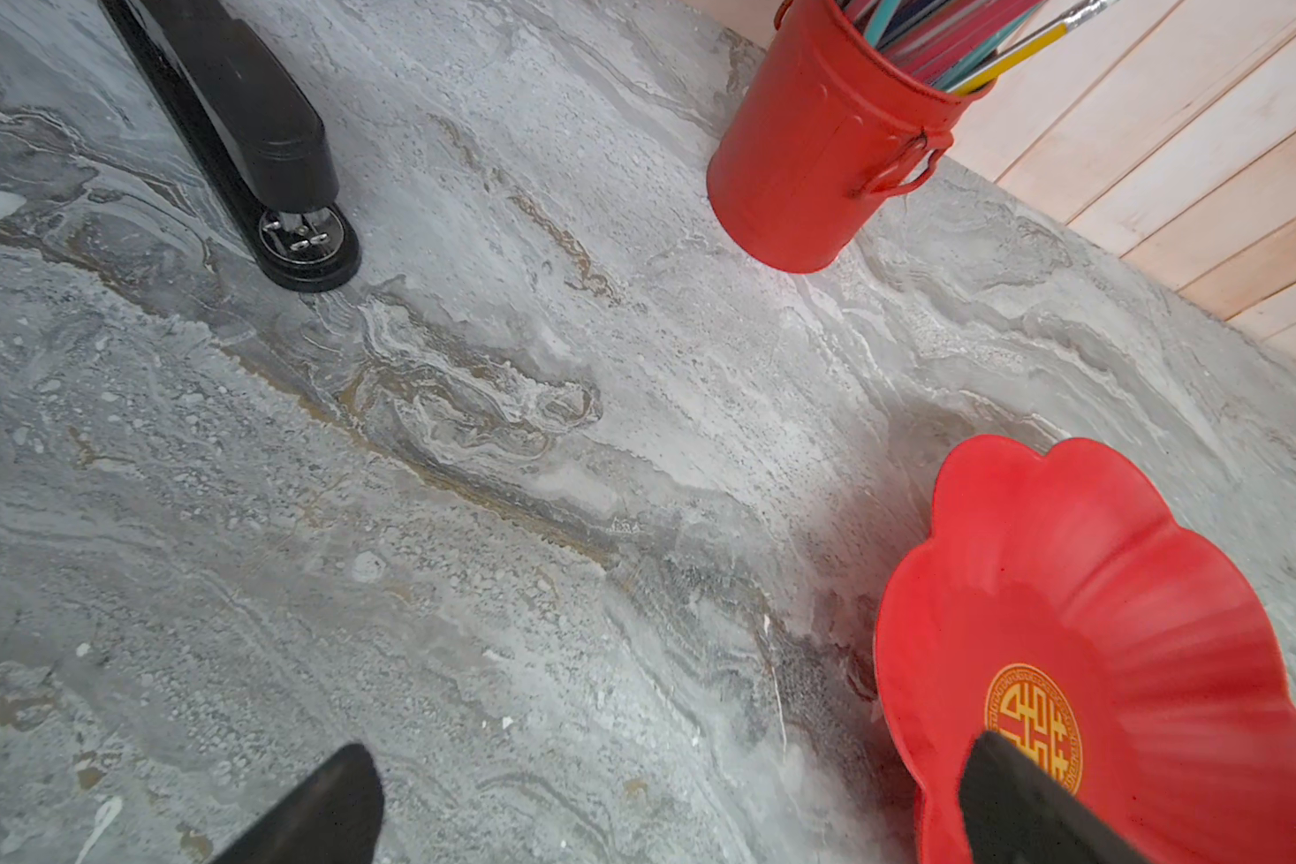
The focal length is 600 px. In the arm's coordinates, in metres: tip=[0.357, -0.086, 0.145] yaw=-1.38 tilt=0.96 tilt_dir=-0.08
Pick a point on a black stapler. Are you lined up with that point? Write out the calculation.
Black stapler: pixel (247, 123)
Where the gripper would land, going straight down: (528, 756)
Gap right in the image ≈ -0.115 m
Gap up in the image ≈ 0.173 m
Image right, in the arm's axes = (cos(yaw), sin(yaw)) = (cos(-1.38), sin(-1.38)) = (0.190, -0.982)
Image up, in the arm's axes = (-sin(yaw), cos(yaw)) = (0.982, 0.190)
Move = gap right * image right + gap up * image up = -0.115 * (0.190, -0.982) + 0.173 * (0.982, 0.190) = (0.148, 0.146) m
New position = tip + move = (0.357, -0.086) + (0.148, 0.146) = (0.505, 0.060) m
Length of the move = sqrt(0.148^2 + 0.146^2) = 0.208 m
Lined up (within 0.02 m)? 0.208 >= 0.02, so no
